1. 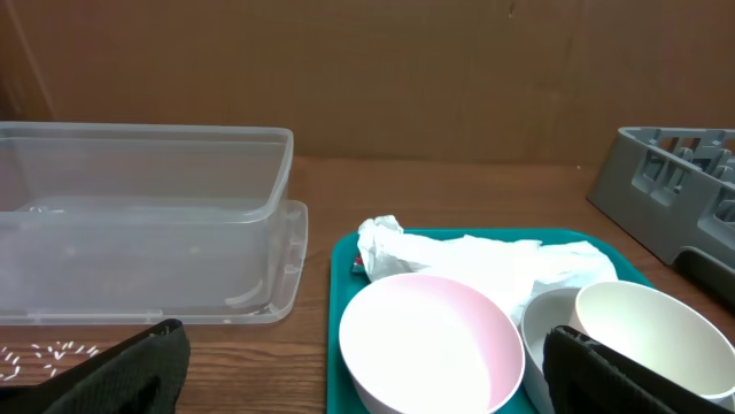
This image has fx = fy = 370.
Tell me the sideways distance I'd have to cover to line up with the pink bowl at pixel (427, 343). Roughly 46 millimeters right for the pink bowl at pixel (427, 343).
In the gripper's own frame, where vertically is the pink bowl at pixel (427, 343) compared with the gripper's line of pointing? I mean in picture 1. About 147 millimeters down.
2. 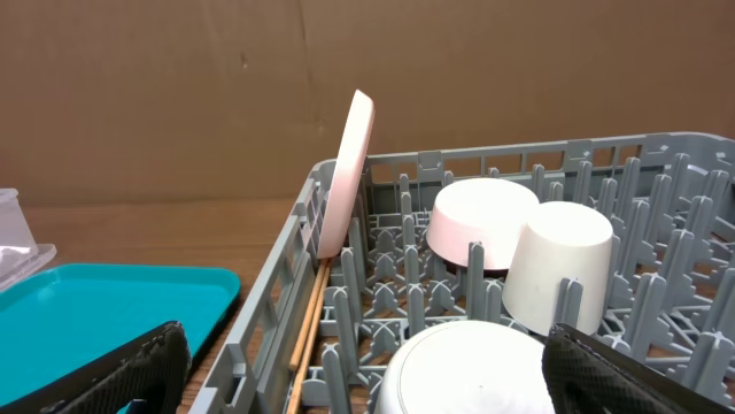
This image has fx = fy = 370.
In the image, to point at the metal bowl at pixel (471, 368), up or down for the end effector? Down.
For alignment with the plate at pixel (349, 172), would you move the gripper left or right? The answer is left.
